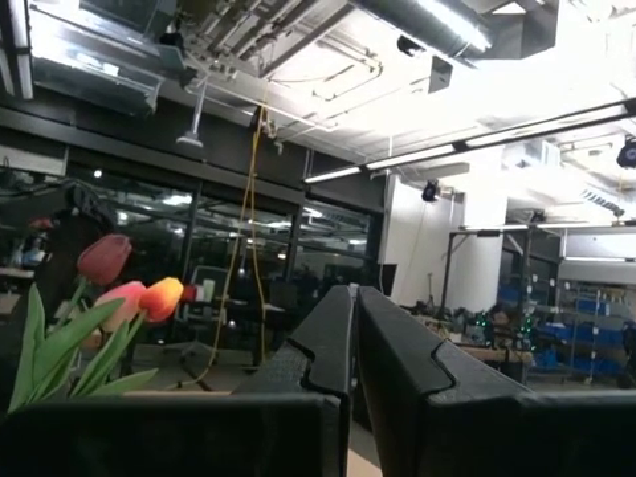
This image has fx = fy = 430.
Quick sanity check: the spot at [130, 93] more than 510 centimetres out from the camera? Yes or no?

no

Estimate depth: the spot at [80, 244]. (in centimetres) Answer in a sentence.

It's roughly 68 centimetres from the lens.

Tell me how far into the scene the spot at [11, 270] sits, measured from the camera. (in centimetres) Tell me briefly.

180 centimetres or so.

Distance of the spot at [274, 149] from the lens (centimetres)? Tell me briefly.

About 507 centimetres.

I'd like the distance from the camera to the spot at [350, 70]. (in centimetres) Answer in a sentence.

The spot at [350, 70] sits about 355 centimetres away.

At what distance from the camera does the spot at [86, 134] appear (centimetres)? Tell me briefly.

About 434 centimetres from the camera.

